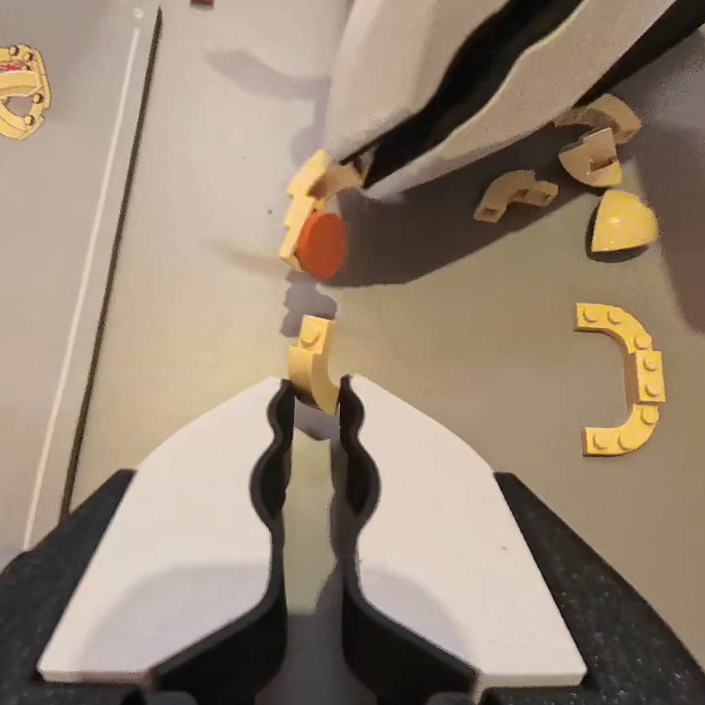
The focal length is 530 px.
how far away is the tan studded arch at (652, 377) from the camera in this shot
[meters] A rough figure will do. 0.17 meters
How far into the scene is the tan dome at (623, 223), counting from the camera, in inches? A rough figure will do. 7 inches
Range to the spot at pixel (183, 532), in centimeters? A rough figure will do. 8 centimeters
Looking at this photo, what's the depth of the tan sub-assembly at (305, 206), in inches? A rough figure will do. 5 inches
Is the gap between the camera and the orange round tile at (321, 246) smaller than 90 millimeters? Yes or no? No
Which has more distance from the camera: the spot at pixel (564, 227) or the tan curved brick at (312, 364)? The spot at pixel (564, 227)
